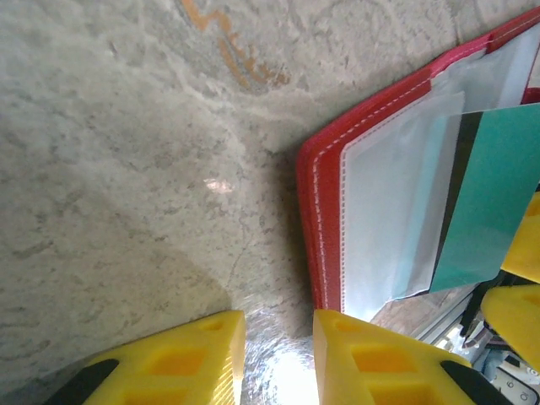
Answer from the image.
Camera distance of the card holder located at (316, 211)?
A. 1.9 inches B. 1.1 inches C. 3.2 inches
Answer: C
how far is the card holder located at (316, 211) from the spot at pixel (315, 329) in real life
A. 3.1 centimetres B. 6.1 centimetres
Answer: A
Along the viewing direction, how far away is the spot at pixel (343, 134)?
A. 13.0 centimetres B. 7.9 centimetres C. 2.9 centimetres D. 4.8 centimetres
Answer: B
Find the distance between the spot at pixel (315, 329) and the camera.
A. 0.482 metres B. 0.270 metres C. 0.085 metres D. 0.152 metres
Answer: C
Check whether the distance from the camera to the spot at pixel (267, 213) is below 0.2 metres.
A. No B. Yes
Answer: B
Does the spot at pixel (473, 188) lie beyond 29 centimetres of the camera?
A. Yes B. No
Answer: B
